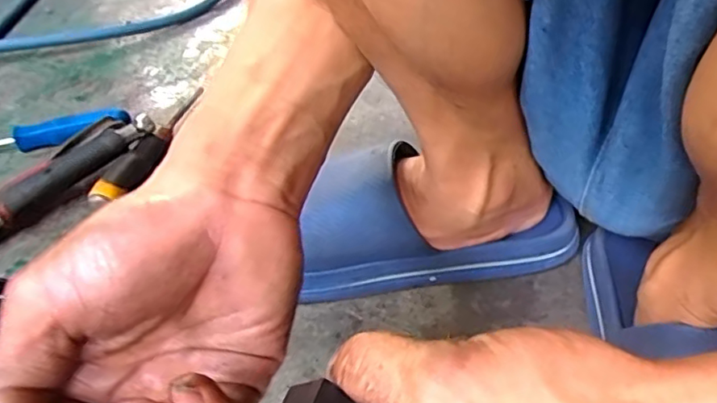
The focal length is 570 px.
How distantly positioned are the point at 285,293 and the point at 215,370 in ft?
0.12

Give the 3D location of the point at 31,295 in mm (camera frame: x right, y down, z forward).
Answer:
(-108, 32, 211)

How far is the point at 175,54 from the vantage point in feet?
2.44

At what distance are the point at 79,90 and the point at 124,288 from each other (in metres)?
0.55

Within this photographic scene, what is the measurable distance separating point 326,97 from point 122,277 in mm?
133

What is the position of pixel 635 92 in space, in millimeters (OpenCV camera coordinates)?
(126, -50, 246)

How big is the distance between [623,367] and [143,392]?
0.18 meters

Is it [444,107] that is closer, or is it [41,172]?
[444,107]

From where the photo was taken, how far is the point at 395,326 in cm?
42.7

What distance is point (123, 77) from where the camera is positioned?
2.333 ft

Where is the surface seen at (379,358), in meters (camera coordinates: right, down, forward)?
(0.007, 0.046, 0.168)

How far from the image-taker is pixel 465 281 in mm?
443

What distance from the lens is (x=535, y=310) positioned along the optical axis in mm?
418

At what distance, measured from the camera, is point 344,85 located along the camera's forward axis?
309mm

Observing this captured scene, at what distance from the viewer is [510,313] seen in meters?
0.42

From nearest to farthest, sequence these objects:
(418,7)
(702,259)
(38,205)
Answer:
(418,7) → (702,259) → (38,205)

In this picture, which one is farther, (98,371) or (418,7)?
(98,371)

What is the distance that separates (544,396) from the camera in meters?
0.14

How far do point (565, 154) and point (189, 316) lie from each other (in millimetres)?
220

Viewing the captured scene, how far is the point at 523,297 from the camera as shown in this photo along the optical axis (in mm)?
430

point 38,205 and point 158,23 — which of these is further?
point 158,23

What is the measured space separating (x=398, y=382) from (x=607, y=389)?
0.186 feet

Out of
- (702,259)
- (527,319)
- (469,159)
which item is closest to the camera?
(702,259)
